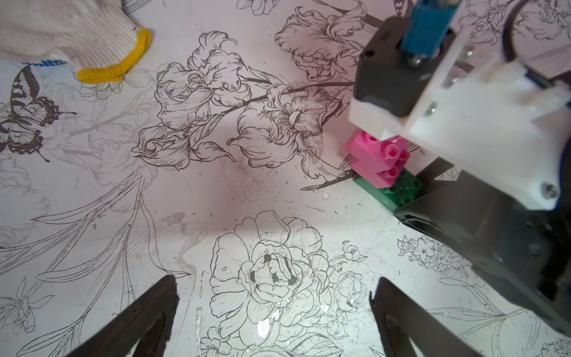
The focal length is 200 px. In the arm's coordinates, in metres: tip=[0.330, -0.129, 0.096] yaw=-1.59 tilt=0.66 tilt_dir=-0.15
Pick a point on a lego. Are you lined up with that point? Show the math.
Lego: at (383, 168)
Spot straight below the gripper: (267, 253)
Error right in the picture ≈ 0.080 m
Error up in the picture ≈ 0.063 m
Picture right, in the arm's axes = (cos(yaw), sin(yaw)) = (cos(-1.59), sin(-1.59)) = (-0.019, -1.000)
Picture up, in the arm's axes = (-sin(yaw), cos(yaw)) = (1.000, -0.019)
Move = error right × picture right + error up × picture up = 0.080 × (-0.019, -1.000) + 0.063 × (1.000, -0.019) = (0.061, -0.081) m
Goal = tip + move = (0.330, -0.129) + (0.061, -0.081) = (0.391, -0.210) m
Length of the move = √(0.061² + (-0.081)²) = 0.101 m
Lined up (within 0.02 m)? 0.101 ≥ 0.02, so no
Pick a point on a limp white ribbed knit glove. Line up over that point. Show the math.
Limp white ribbed knit glove: at (77, 34)
Spot straight below the gripper: (267, 253)
Error right in the picture ≈ -0.176 m
Error up in the picture ≈ 0.186 m
Picture right, in the arm's axes = (cos(yaw), sin(yaw)) = (cos(-1.59), sin(-1.59)) = (-0.019, -1.000)
Picture up, in the arm's axes = (-sin(yaw), cos(yaw)) = (1.000, -0.019)
Move = error right × picture right + error up × picture up = -0.176 × (-0.019, -1.000) + 0.186 × (1.000, -0.019) = (0.189, 0.172) m
Goal = tip + move = (0.330, -0.129) + (0.189, 0.172) = (0.519, 0.043) m
Length of the move = √(0.189² + 0.172²) = 0.256 m
Already lined up (within 0.02 m)? 0.256 ≥ 0.02, so no
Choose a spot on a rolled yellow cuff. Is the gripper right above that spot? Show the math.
Rolled yellow cuff: at (118, 67)
Spot straight below the gripper: (267, 253)
Error right in the picture ≈ -0.136 m
Error up in the picture ≈ 0.156 m
Picture right, in the arm's axes = (cos(yaw), sin(yaw)) = (cos(-1.59), sin(-1.59)) = (-0.019, -1.000)
Picture up, in the arm's axes = (-sin(yaw), cos(yaw)) = (1.000, -0.019)
Move = error right × picture right + error up × picture up = -0.136 × (-0.019, -1.000) + 0.156 × (1.000, -0.019) = (0.159, 0.133) m
Goal = tip + move = (0.330, -0.129) + (0.159, 0.133) = (0.489, 0.004) m
Length of the move = √(0.159² + 0.133²) = 0.207 m
Lined up (within 0.02 m)? 0.207 ≥ 0.02, so no
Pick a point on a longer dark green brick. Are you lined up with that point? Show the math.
Longer dark green brick: at (400, 190)
Spot straight below the gripper: (267, 253)
Error right in the picture ≈ 0.111 m
Error up in the picture ≈ 0.050 m
Picture right, in the arm's axes = (cos(yaw), sin(yaw)) = (cos(-1.59), sin(-1.59)) = (-0.019, -1.000)
Picture up, in the arm's axes = (-sin(yaw), cos(yaw)) = (1.000, -0.019)
Move = error right × picture right + error up × picture up = 0.111 × (-0.019, -1.000) + 0.050 × (1.000, -0.019) = (0.048, -0.112) m
Goal = tip + move = (0.330, -0.129) + (0.048, -0.112) = (0.378, -0.241) m
Length of the move = √(0.048² + (-0.112)²) = 0.122 m
Lined up (within 0.02 m)? 0.122 ≥ 0.02, so no
